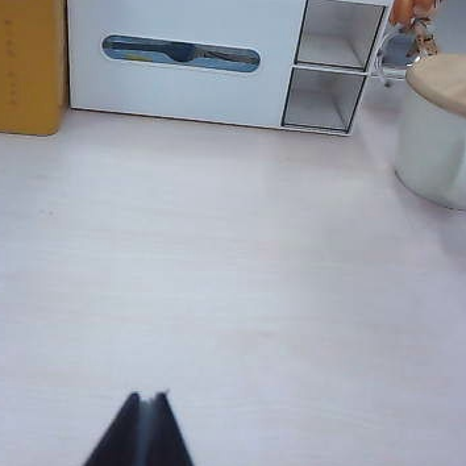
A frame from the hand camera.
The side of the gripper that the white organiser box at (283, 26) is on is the right.
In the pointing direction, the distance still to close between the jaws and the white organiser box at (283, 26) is 14.5 inches.
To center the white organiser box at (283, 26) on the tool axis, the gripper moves 2.4 inches to the right and 2.5 inches down.
